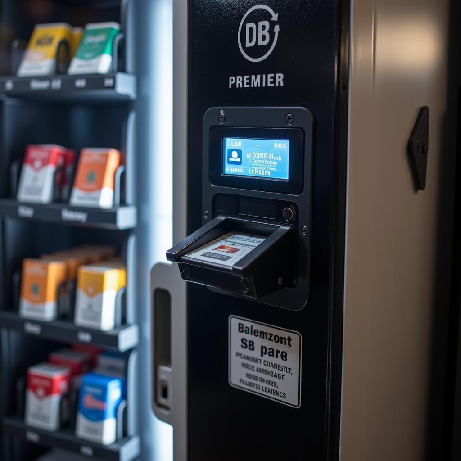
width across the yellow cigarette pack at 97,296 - 60 mm
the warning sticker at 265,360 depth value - 823 mm
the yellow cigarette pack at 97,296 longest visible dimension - 94 mm
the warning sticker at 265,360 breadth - 82 mm
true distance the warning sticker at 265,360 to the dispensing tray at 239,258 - 122 mm
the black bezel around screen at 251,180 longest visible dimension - 91 mm
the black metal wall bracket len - 84 mm
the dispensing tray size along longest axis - 120 mm
